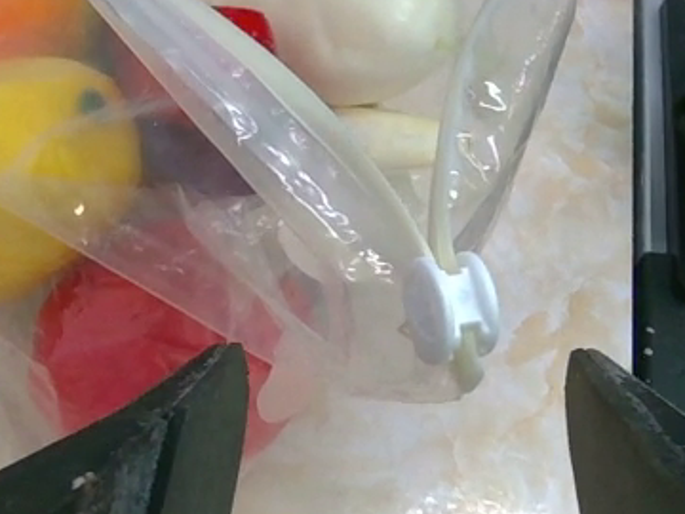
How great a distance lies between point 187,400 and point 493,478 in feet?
0.653

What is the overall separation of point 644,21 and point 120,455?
41.8cm

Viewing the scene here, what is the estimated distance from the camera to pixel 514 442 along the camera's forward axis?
298mm

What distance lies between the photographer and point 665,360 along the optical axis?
0.323 m

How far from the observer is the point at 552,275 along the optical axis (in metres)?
0.341

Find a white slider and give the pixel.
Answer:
(450,311)

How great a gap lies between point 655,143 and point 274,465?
23.8cm

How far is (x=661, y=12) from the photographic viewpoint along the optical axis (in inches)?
17.27

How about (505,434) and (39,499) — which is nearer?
(39,499)

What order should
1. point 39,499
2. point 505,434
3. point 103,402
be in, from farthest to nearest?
point 505,434 > point 103,402 > point 39,499

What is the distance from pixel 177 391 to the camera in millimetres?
120

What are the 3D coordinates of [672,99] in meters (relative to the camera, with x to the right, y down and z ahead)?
(0.162, -0.077, 0.392)

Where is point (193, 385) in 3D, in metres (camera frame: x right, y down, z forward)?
(-0.022, 0.019, 0.122)

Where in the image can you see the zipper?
(208, 73)

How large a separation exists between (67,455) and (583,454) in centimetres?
7.8

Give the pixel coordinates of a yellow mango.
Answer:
(8,160)

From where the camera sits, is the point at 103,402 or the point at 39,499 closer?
the point at 39,499

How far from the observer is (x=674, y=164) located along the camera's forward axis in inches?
14.52

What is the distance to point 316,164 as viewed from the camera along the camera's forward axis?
0.487ft

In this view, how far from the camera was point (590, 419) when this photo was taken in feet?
0.409

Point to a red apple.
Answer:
[122,351]
